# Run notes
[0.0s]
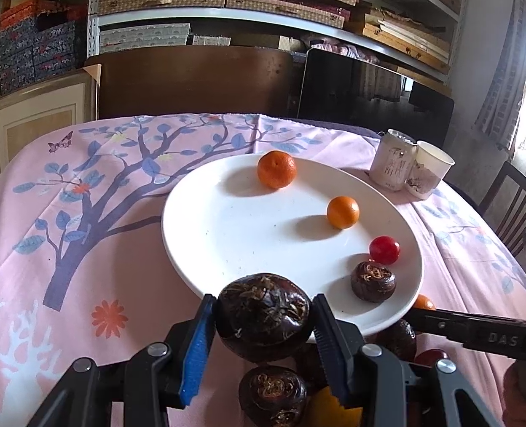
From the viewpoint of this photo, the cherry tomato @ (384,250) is 23.0cm away.
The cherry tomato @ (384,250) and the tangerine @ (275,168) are 15.1cm apart.
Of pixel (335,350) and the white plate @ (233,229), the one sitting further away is the white plate @ (233,229).
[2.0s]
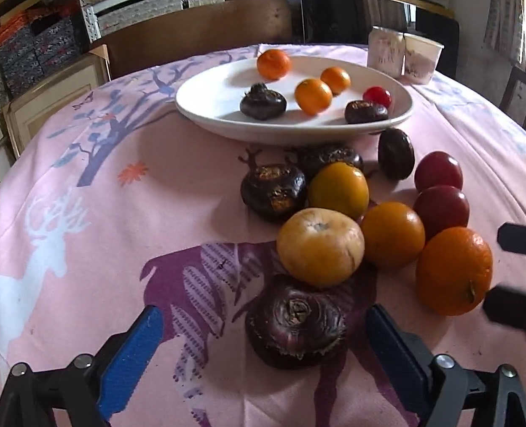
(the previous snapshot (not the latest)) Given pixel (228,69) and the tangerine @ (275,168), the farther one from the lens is pixel (228,69).
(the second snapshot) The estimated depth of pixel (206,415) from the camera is 8.7cm.
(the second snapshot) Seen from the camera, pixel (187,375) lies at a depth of 10.1cm.
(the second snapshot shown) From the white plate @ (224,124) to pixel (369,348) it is 16.9cm.
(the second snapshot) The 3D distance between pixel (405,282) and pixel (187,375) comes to 12.5cm.
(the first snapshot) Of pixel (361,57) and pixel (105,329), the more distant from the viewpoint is pixel (361,57).
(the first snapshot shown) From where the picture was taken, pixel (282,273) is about 21.9cm away.
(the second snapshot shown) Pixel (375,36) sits 32.8cm from the camera.
